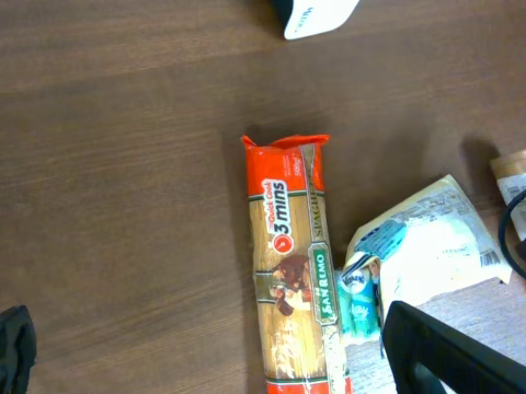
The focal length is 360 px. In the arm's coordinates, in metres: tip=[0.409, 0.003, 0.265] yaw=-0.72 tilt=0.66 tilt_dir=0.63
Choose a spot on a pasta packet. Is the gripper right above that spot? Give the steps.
Pasta packet: at (306, 370)
Where the gripper would land: (164, 279)
Error right in the picture ~ 0.138 m
Error up in the picture ~ -0.086 m
Picture right, in the arm's axes = (cos(yaw), sin(yaw)) = (cos(-0.72), sin(-0.72)) = (0.752, -0.659)
Picture up, in the arm's axes = (-sin(yaw), cos(yaw)) = (0.659, 0.752)
Move = error right * picture right + error up * picture up = 0.138 * (0.752, -0.659) + (-0.086) * (0.659, 0.752) = (0.047, -0.156) m
New position = tip + move = (0.409, 0.003) + (0.047, -0.156) = (0.456, -0.153) m
Length of the move = sqrt(0.047**2 + (-0.156)**2) = 0.163 m
Lined up (within 0.02 m)? 0.163 >= 0.02, so no
